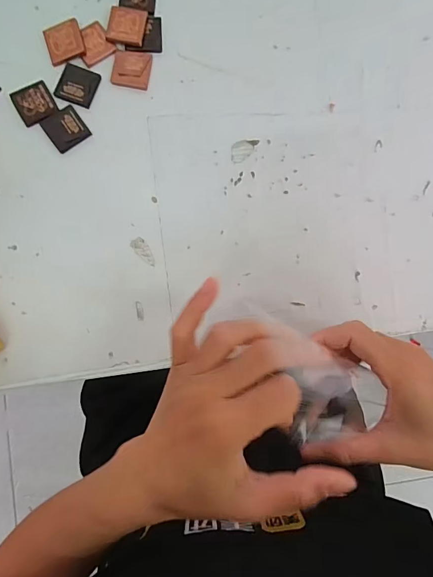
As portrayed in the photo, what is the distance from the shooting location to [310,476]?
18.5 cm

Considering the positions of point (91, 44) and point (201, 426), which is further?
point (91, 44)

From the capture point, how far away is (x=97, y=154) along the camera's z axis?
1.123 feet

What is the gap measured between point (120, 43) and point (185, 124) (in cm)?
9.7

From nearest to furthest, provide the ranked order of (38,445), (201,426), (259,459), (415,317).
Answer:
(201,426) < (259,459) < (415,317) < (38,445)

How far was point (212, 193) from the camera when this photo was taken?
34.2 cm

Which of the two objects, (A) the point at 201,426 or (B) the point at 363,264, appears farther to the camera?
(B) the point at 363,264

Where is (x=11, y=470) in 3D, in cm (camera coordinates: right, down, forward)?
(-58.7, 52.3, 103.1)

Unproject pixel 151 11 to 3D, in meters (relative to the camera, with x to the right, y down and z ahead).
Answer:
(-0.062, -0.265, 0.360)

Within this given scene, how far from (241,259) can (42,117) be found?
223 millimetres

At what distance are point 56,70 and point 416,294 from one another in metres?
0.396

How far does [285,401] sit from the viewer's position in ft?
0.603

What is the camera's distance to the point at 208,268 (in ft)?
1.094

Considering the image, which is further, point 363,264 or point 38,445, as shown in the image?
point 38,445

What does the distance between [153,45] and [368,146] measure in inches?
8.91

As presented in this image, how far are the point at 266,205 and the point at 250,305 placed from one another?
0.312 ft

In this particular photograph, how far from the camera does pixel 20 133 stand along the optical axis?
0.340 m

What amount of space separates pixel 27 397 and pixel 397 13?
44.72 inches

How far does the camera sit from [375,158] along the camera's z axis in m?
0.354

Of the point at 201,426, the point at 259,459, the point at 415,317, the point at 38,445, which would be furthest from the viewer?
the point at 38,445

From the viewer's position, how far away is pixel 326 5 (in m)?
0.374

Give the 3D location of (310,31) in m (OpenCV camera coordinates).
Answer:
(0.094, -0.255, 0.370)

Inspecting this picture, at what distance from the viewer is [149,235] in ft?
1.096
